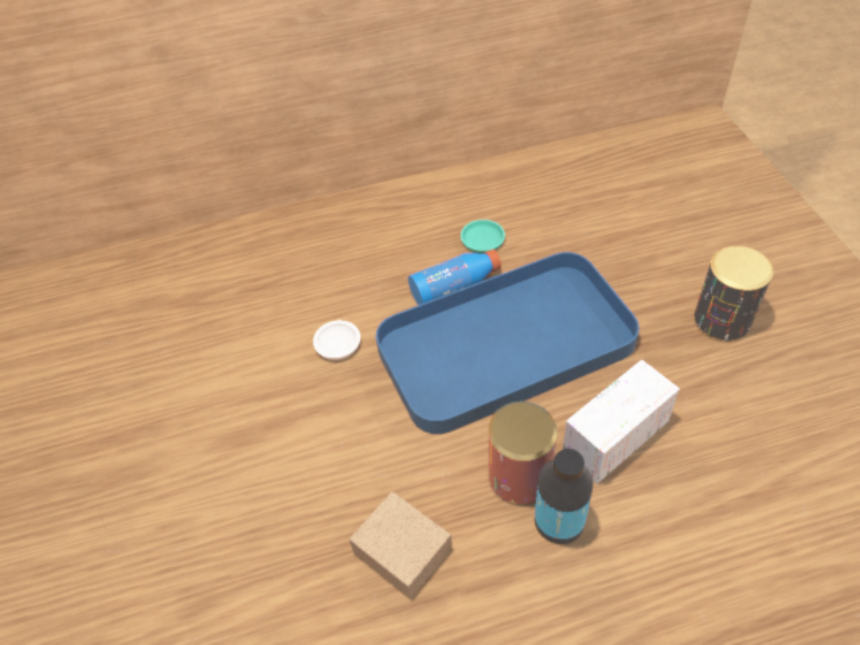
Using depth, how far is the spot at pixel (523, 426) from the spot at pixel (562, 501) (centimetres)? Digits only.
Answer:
9
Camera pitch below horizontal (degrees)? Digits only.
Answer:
51
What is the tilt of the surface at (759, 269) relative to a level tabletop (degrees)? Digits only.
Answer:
0
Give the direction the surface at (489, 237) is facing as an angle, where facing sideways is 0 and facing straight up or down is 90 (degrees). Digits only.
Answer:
89
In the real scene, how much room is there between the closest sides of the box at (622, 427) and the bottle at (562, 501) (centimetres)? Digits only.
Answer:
4
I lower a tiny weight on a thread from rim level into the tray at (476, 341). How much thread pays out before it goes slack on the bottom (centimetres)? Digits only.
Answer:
3
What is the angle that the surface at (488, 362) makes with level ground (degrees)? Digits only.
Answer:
0
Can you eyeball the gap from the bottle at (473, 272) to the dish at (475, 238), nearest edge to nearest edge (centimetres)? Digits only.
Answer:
2
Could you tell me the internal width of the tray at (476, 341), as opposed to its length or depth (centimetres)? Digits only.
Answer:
18
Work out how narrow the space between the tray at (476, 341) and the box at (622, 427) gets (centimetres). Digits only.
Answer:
5
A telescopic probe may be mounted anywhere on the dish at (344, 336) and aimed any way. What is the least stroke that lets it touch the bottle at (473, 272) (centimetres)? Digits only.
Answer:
10
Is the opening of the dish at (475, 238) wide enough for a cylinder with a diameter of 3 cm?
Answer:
Yes.
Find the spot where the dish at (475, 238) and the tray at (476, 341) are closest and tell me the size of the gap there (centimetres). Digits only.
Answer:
7
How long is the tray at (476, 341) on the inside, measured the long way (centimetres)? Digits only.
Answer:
32
